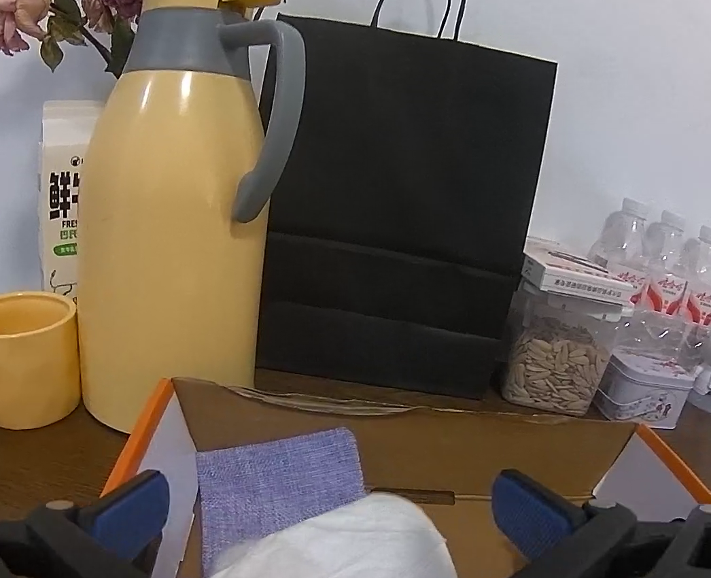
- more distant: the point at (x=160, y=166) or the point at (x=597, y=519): point at (x=160, y=166)
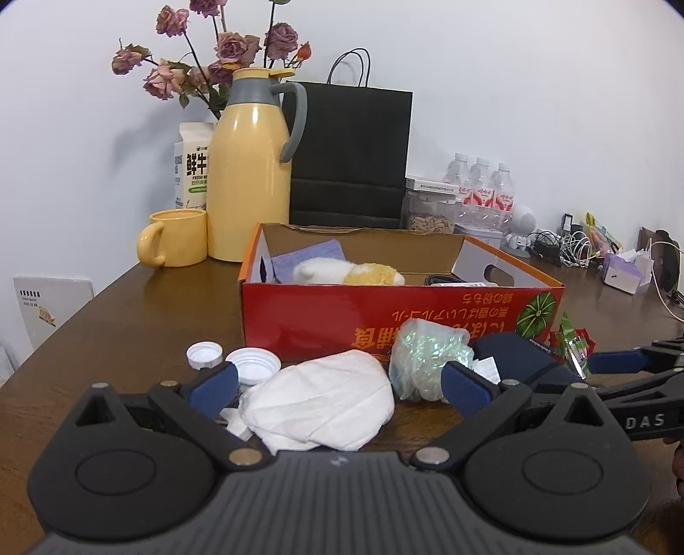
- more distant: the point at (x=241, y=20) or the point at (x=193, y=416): point at (x=241, y=20)
